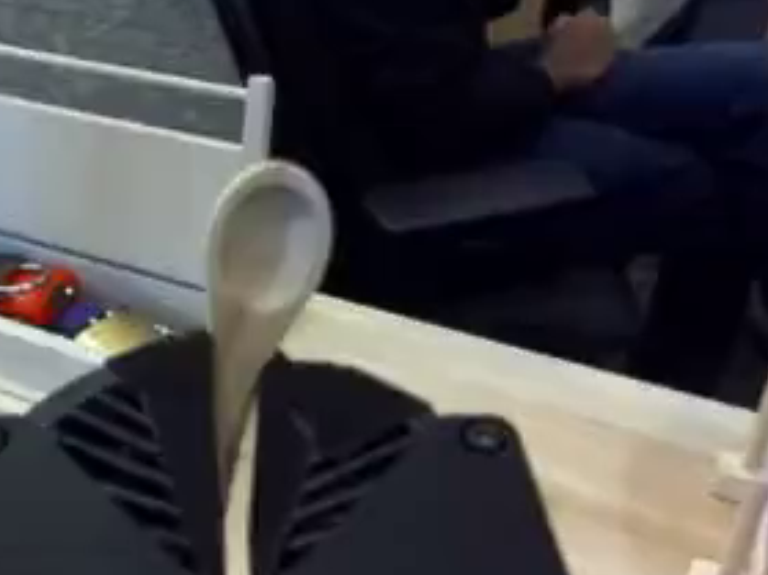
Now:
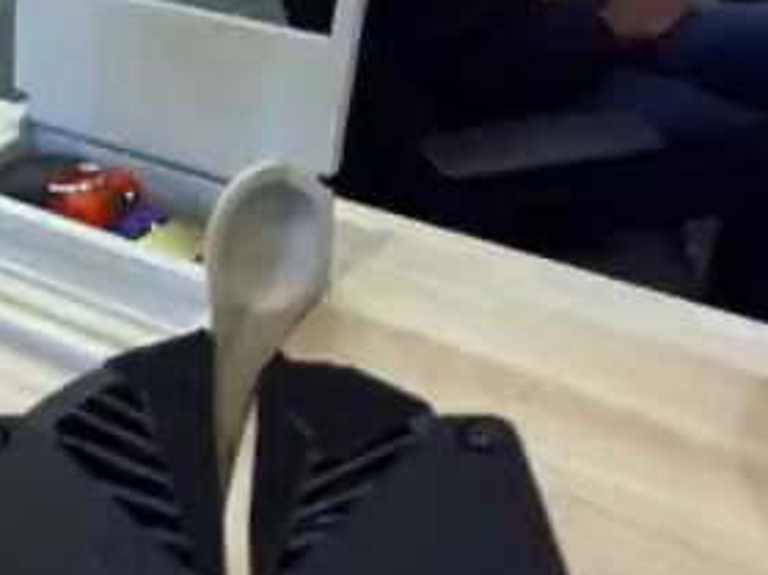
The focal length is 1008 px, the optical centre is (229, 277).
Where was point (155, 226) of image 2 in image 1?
[94, 321]
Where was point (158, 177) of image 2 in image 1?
[95, 273]
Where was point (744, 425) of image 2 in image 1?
[629, 484]
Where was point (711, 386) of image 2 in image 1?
[602, 447]
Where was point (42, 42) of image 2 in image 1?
out of view
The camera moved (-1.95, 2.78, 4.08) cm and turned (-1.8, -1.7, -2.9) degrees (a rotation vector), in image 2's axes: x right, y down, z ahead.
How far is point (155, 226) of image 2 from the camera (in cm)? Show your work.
Same point in image 1: (94, 321)
Lens distortion: small
With the camera's turn undone = (94, 321) rotated by (1.8, 1.7, 2.9) degrees = (123, 283)
Shift in y = 283 − 226 = 57 px
Pixels from centre = 283 − 277 = 6 px
Depth = (focal length × move down − pixels from centre × move ahead) / shift = (1008 × 2.78 − 6 × 4.08) / 57 = (2802.24 − 24.48) / 57 = 2777.76 / 57 = 48.7 cm
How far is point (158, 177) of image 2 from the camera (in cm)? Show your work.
Same point in image 1: (95, 273)
Lens distortion: small
With the camera's turn undone = (95, 273) rotated by (1.8, 1.7, 2.9) degrees = (126, 235)
Shift in y = 235 − 177 = 58 px
Pixels from centre = 235 − 277 = -42 px
Depth = (focal length × move down − pixels from centre × move ahead) / shift = (1008 × 2.78 − (-42) × 4.08) / 58 = (2802.24 − (-171.36)) / 58 = 2973.6 / 58 = 51.3 cm
